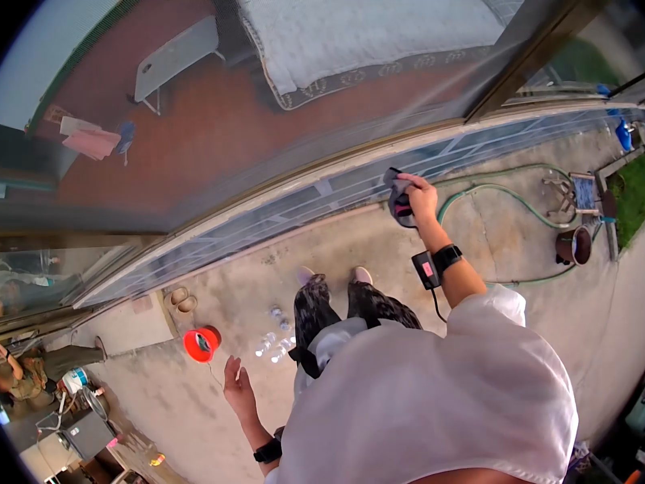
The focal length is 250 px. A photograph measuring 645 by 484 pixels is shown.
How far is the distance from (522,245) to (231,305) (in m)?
1.84

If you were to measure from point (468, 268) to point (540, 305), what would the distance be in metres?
1.40

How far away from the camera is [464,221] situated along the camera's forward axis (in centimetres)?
120.5

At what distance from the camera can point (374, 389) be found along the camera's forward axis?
9.35 inches

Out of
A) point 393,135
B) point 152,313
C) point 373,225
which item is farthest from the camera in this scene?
point 152,313

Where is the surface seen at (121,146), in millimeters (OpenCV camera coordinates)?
(-1507, -707, 1282)

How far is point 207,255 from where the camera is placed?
1.28m

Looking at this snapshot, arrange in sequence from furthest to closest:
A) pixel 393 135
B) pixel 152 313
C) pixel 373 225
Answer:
pixel 152 313
pixel 373 225
pixel 393 135

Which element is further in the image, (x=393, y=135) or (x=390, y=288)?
(x=390, y=288)

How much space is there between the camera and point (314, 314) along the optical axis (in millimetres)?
720

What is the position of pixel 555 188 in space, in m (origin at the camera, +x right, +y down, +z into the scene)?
(1.606, -0.386, 1.121)

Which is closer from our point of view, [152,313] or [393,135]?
[393,135]

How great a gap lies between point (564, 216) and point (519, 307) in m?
1.62

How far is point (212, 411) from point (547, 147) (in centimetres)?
321.9

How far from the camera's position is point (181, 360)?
1439 mm

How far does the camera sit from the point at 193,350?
1.34 meters

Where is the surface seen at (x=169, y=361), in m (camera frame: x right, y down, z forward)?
(-1.159, 0.883, 1.443)

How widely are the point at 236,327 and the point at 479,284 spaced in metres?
1.36

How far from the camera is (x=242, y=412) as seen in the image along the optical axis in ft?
1.25

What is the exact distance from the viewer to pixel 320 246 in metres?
1.33

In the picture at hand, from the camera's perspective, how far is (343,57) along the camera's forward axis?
0.82 m

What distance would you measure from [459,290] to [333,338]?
249 mm
